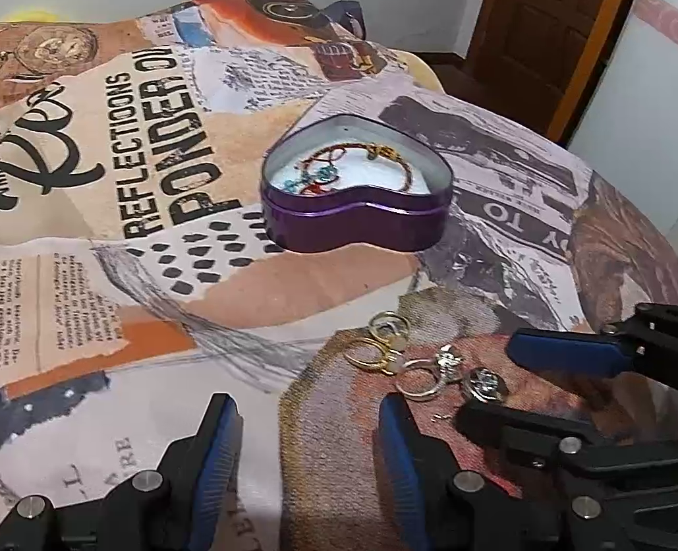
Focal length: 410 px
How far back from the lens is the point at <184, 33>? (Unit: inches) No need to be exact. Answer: approximately 23 inches
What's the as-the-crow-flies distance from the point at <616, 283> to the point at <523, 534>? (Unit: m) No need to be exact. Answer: approximately 0.21 meters
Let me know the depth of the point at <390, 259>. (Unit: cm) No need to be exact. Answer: approximately 21 centimeters
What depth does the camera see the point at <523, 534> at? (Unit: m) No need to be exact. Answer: approximately 0.06 meters
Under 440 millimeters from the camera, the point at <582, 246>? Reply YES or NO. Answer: YES
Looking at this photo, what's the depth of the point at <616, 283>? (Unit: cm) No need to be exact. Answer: approximately 21 centimeters
